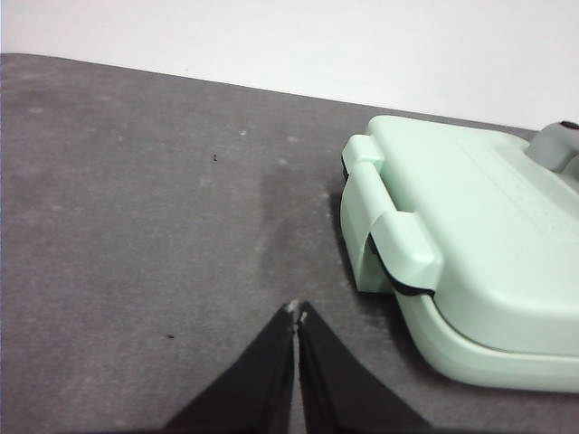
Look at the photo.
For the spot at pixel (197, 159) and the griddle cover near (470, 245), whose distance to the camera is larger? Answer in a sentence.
Depth comparison of the spot at pixel (197, 159) and the griddle cover near (470, 245): the farther is the spot at pixel (197, 159).

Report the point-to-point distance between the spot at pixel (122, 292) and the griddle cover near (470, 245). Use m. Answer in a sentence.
The direct distance between the spot at pixel (122, 292) and the griddle cover near (470, 245) works out to 0.215 m.

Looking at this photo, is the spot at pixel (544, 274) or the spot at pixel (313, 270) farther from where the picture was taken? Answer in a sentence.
Comparing the spot at pixel (313, 270) and the spot at pixel (544, 274), the more distant object is the spot at pixel (313, 270).

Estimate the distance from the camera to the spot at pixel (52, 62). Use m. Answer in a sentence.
The spot at pixel (52, 62) appears at a camera distance of 0.617 m.

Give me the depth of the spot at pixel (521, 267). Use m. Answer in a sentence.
Relative to the camera, the spot at pixel (521, 267) sits at a depth of 0.217 m.

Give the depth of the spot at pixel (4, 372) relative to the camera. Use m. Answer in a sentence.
The depth at the spot at pixel (4, 372) is 0.210 m.

